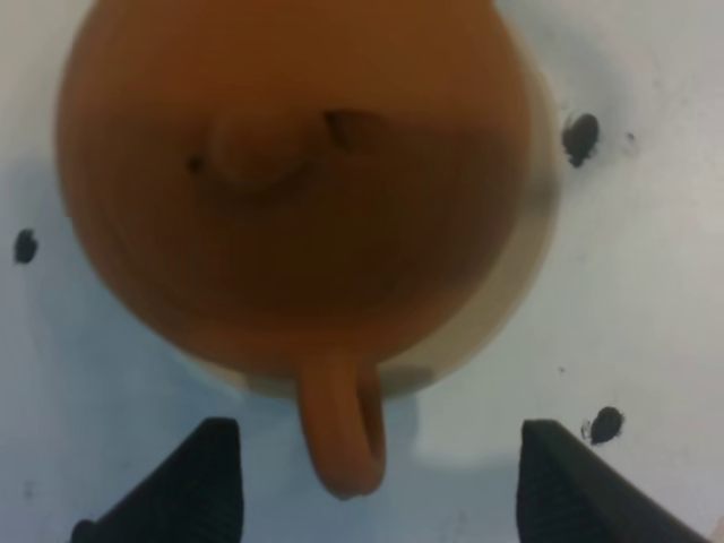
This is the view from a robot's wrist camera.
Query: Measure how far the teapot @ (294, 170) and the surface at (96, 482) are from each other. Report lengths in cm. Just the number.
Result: 13
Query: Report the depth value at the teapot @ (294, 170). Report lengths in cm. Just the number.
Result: 11
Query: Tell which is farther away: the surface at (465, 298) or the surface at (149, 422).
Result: surface at (149, 422)
